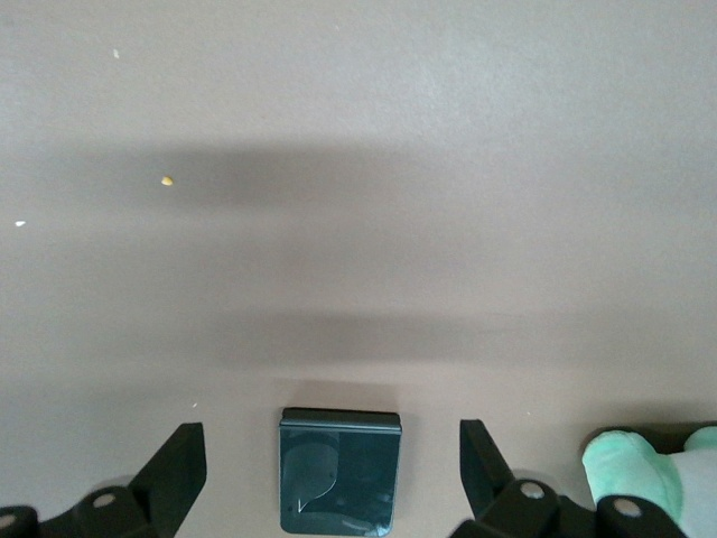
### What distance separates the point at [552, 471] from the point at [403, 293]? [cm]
The distance is about 15.6 cm.

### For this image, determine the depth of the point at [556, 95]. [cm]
Roughly 20.7 cm from the viewpoint.

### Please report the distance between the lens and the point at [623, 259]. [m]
About 0.232 m from the camera.

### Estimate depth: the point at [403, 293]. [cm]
Close to 23.8 cm.

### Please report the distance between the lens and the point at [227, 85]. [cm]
It's roughly 20.5 cm from the lens.

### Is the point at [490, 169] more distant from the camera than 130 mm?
yes

